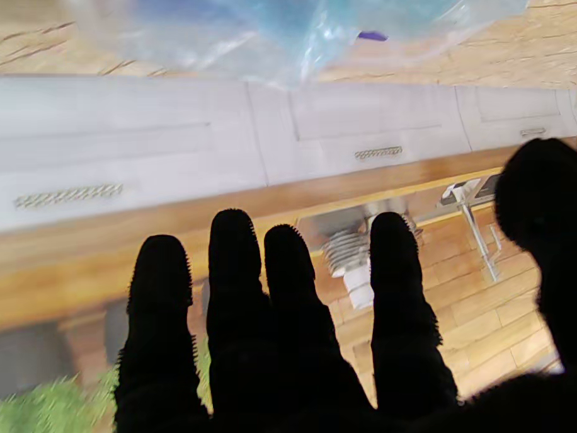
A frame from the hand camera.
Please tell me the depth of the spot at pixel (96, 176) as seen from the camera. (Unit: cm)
33.1
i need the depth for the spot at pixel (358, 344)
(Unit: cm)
38.0
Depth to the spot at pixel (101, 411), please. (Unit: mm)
300
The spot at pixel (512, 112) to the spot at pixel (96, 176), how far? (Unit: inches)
26.1
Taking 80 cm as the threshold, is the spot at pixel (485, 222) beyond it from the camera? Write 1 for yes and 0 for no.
0
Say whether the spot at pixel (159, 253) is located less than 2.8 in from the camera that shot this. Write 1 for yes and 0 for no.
0
